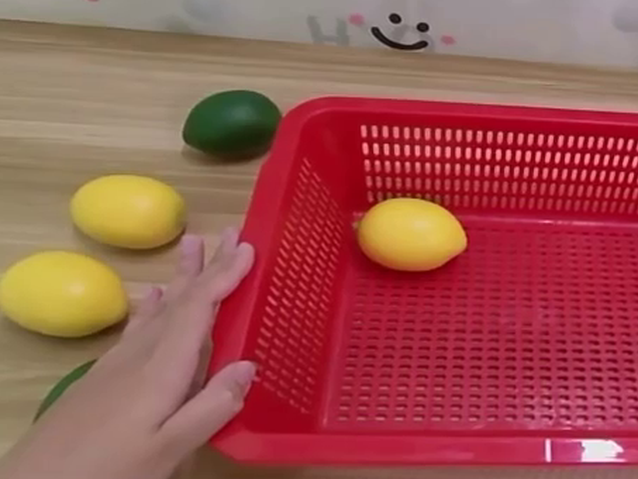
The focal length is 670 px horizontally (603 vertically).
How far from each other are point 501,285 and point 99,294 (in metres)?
0.262

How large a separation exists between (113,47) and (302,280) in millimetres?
360

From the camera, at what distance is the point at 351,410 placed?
460 millimetres

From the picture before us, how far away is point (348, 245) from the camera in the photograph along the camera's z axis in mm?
521

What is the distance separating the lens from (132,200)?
52.5cm

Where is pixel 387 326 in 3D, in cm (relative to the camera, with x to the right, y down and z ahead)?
(4.7, 6.8, 48.6)

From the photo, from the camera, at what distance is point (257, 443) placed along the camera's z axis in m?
0.450

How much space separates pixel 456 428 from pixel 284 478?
0.353 feet

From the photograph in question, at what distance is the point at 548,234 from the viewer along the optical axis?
511mm

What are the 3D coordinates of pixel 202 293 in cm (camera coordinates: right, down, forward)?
(-5.6, 3.0, 38.6)

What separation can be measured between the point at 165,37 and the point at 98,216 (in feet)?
0.838

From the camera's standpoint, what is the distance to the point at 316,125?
0.474 m

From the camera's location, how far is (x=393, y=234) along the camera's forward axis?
473 mm

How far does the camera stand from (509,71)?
634mm

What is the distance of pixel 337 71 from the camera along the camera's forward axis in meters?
0.649

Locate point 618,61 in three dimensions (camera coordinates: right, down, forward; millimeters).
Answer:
(281, -193, 600)

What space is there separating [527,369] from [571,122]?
0.195m
